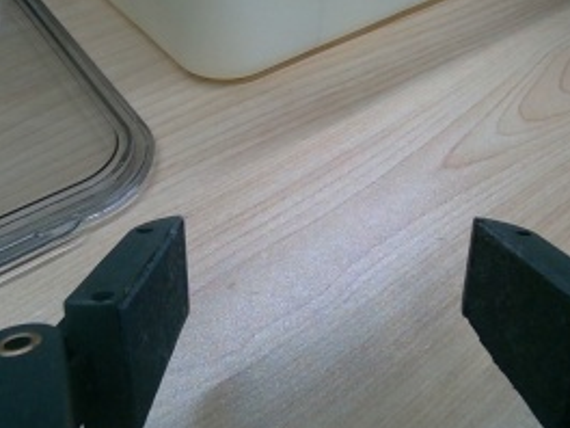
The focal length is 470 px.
Question: Give the depth of the spot at (89, 9) relative to the camera. In cm, please. Number only.
Answer: 23.6

Question: I'm trying to figure out if the spot at (48, 253) or the spot at (85, 122) is closer to the camera. Which?
Answer: spot at (48, 253)

Question: Depth difference? the spot at (456, 35) vs. the spot at (87, 178). In cm, please. Number only.
Answer: 6.8

